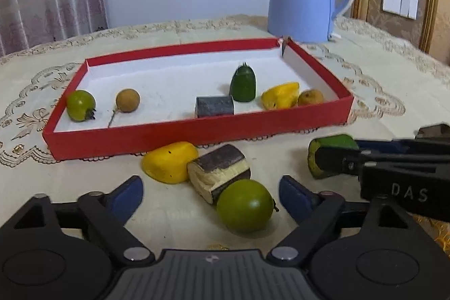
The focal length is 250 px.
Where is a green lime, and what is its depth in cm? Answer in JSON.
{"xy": [246, 206], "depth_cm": 14.4}
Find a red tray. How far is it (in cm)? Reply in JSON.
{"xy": [214, 62], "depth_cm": 38.1}
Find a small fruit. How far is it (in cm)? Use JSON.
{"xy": [81, 102], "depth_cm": 25.1}
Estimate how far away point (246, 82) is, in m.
0.283
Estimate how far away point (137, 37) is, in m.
0.531
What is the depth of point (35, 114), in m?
0.283
